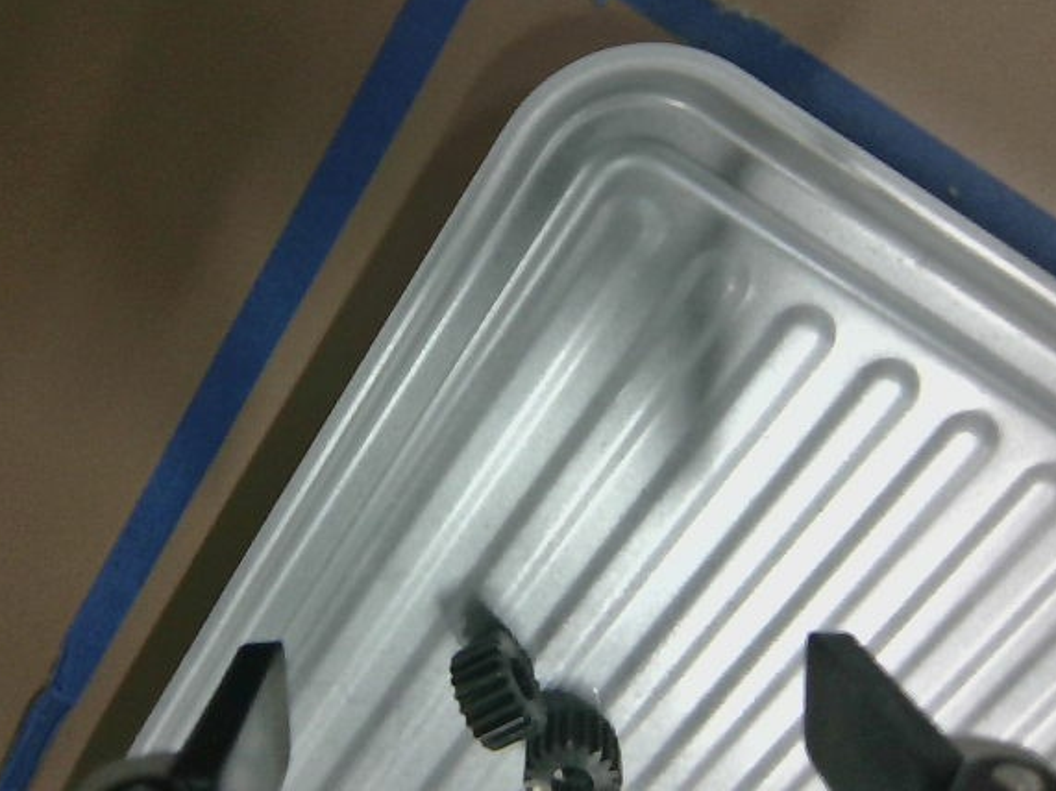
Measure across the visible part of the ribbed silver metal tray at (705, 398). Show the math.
Physical size ≈ 13.8 cm
Edge pixels: (600, 54), (600, 701)
Size in the image = 701 − 54 = 647 px
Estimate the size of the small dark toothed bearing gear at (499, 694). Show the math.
Physical size ≈ 2.2 cm
Edge pixels: (474, 638), (519, 739)
Size in the image = √((519 − 474)² + (739 − 638)²) = 111 px
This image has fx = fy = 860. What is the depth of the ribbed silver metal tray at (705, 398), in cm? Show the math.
Distance from the camera = focal length × physical size / size in the image = 860 × 13.8 / 647 = 18.3 cm
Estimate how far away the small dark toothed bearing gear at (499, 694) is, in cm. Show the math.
Distance from the camera = focal length × physical size / size in the image = 860 × 2.2 / 111 = 17.0 cm
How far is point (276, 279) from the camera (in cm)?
17.3
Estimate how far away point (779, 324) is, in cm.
16.7
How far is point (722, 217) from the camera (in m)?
0.162
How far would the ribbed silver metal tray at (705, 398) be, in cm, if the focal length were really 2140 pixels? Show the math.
Distance from the camera = focal length × physical size / size in the image = 2140 × 13.8 / 647 = 45.6 cm
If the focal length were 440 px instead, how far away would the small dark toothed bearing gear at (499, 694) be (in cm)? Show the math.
Distance from the camera = focal length × physical size / size in the image = 440 × 2.2 / 111 = 8.7 cm
